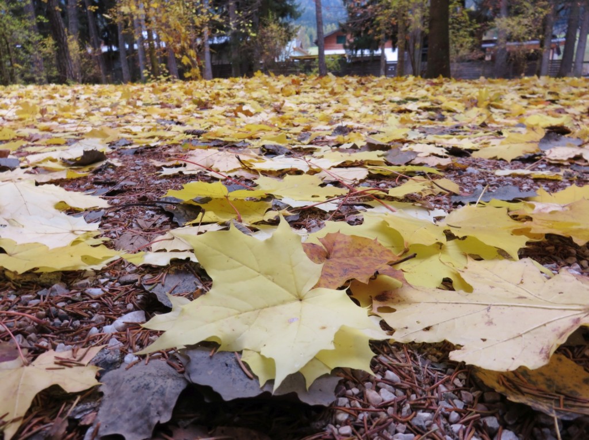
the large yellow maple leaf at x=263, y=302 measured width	14.0 cm.
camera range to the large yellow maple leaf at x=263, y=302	33.4 cm.
